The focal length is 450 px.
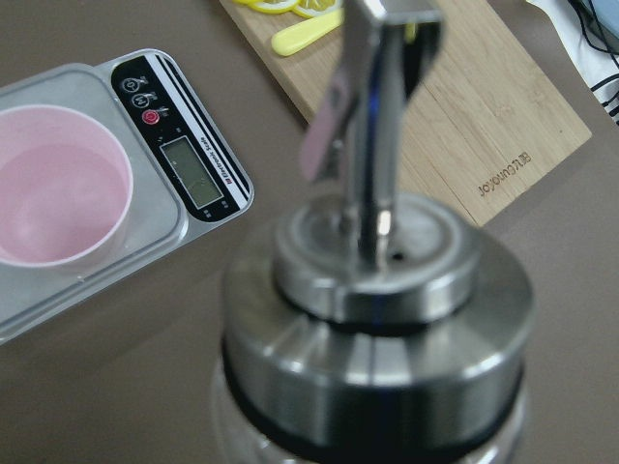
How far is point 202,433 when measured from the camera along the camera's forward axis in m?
0.30

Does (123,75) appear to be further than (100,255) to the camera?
Yes

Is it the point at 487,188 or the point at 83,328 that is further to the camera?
the point at 487,188

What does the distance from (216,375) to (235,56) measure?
258 mm

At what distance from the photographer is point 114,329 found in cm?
30.2

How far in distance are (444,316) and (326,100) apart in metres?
0.07

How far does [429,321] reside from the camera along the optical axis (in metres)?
0.14

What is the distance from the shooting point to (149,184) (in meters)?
0.29

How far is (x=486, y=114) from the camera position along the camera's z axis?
1.343 feet

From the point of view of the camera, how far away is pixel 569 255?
1.350ft

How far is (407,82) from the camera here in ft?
0.36

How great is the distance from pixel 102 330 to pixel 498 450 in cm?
26.7

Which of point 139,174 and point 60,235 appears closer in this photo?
point 60,235

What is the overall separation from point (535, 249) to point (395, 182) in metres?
0.33

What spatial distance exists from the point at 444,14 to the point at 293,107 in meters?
0.18

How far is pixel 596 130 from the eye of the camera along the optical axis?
0.46m

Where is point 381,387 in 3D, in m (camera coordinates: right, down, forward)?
(0.020, 0.044, 0.126)

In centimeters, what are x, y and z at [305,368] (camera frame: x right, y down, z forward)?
(-0.2, 4.0, 13.0)

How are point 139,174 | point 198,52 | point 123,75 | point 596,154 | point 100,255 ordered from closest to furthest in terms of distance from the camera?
point 100,255 < point 139,174 < point 123,75 < point 198,52 < point 596,154

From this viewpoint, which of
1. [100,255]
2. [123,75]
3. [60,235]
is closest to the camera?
[100,255]

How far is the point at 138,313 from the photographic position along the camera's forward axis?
30.8 cm

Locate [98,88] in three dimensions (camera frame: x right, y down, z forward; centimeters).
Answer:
(-14.4, -9.6, 30.2)
